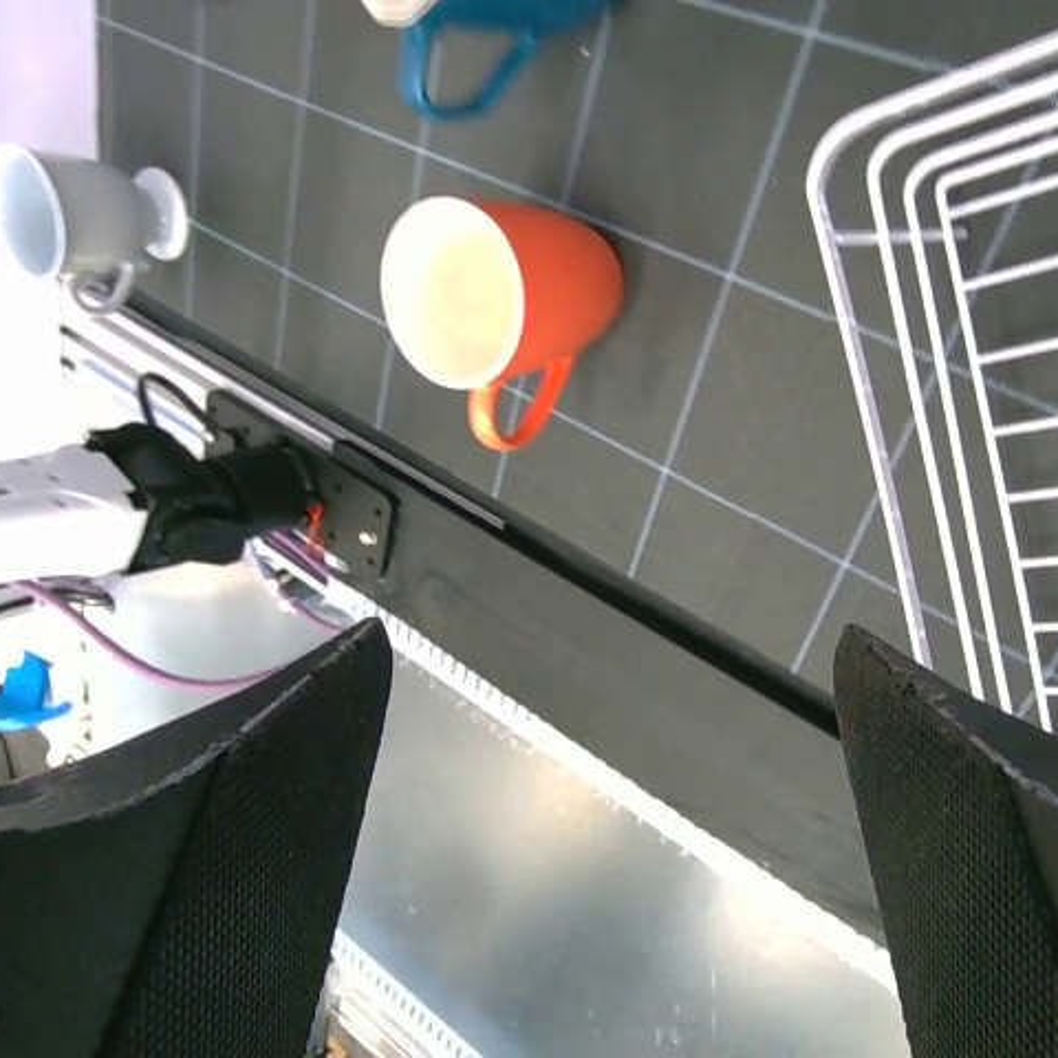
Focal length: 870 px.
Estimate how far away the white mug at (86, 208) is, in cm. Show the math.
Physical size ~ 9.0 cm
Opposite edges: (72, 294), (95, 161)
Apparent size = sqrt((95 - 72)**2 + (294 - 161)**2) = 135 px
Distance from the camera = focal length * physical size / apparent size = 870 * 9.0 / 135 = 58.0 cm
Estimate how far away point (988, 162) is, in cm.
34.6
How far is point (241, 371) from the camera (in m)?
0.642
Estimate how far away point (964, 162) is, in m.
0.354
